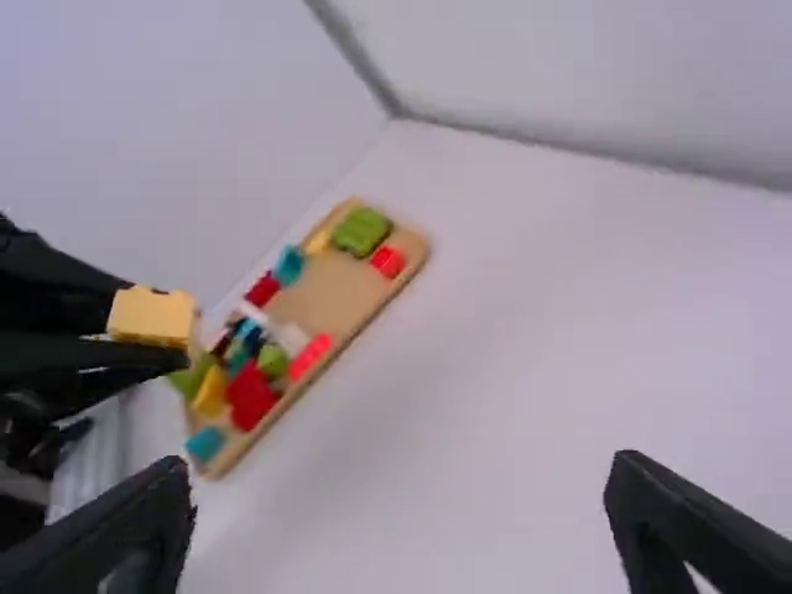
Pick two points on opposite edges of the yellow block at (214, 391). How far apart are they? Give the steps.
Actual span ~ 5.7 cm
Endpoints: (203, 414), (224, 373)
Span in pixels = sqrt((224 - 203)**2 + (414 - 373)**2) = 46 px
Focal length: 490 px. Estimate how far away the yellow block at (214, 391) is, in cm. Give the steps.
Distance = focal length * actual span / span in pixels = 490 * 5.7 / 46 = 60.7 cm
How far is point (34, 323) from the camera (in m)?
0.24
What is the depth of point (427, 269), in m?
0.55
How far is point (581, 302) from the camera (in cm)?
39.7
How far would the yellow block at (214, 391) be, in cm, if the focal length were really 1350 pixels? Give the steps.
Distance = focal length * actual span / span in pixels = 1350 * 5.7 / 46 = 167.3 cm
